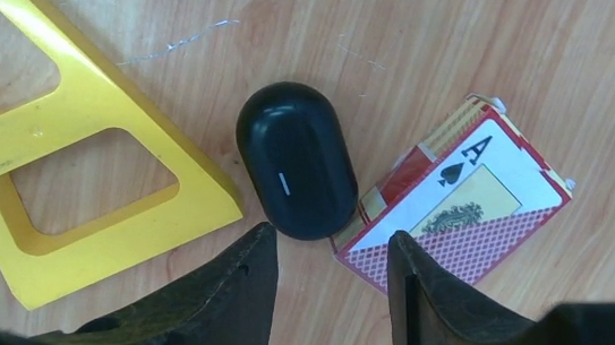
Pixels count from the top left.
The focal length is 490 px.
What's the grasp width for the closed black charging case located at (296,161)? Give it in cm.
3.8

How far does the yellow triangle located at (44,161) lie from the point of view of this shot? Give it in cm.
18.6

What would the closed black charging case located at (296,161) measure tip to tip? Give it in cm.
6.4

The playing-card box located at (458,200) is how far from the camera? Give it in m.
0.206

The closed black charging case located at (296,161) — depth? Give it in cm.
18.1

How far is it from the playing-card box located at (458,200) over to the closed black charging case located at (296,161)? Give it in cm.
7.2

